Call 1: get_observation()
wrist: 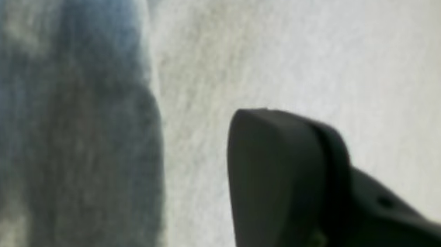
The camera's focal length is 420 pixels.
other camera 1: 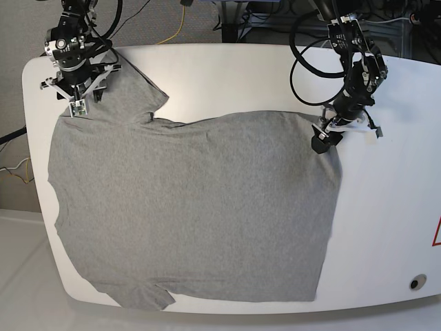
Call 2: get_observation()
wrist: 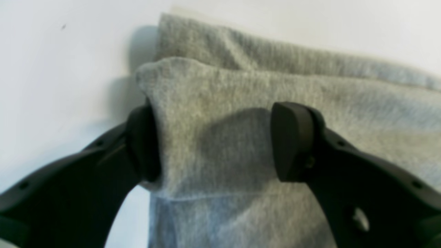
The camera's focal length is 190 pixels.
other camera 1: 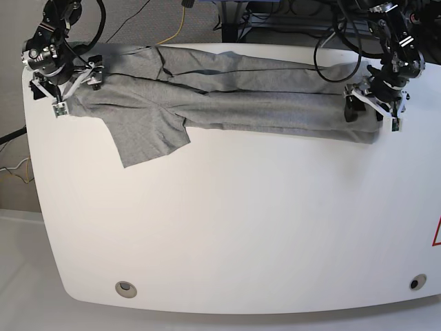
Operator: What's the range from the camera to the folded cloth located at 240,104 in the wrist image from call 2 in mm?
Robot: 109 mm, roughly.
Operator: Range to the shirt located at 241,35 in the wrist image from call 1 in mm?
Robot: 193 mm, roughly.
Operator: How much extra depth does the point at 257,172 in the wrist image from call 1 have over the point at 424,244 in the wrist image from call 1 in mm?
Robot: Roughly 23 mm.
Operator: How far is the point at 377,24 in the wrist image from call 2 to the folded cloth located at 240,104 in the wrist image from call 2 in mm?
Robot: Around 137 mm, point to point.
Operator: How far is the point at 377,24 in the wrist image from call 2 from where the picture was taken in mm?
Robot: Around 147 mm.
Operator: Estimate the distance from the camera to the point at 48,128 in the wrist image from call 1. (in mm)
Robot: Estimated at 103 mm.
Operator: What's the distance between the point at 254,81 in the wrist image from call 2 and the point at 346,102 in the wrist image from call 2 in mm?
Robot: Somewhere around 66 mm.
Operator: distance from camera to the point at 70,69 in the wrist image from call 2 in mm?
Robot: Roughly 113 mm.
